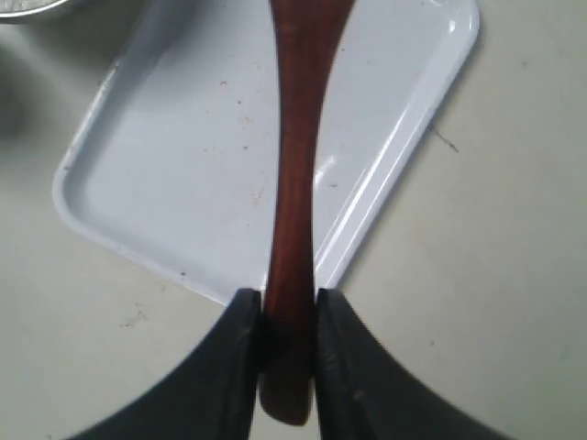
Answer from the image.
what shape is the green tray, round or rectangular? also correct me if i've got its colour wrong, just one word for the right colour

white

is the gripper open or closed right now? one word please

closed

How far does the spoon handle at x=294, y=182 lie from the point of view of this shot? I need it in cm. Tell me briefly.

That's 9.5 centimeters.

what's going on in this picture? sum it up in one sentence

a dark gripper is holding a long reddish-brown utensil handle above a white tray on a light, slightly dirty surface, with part of a round metallic object in the top left corner.

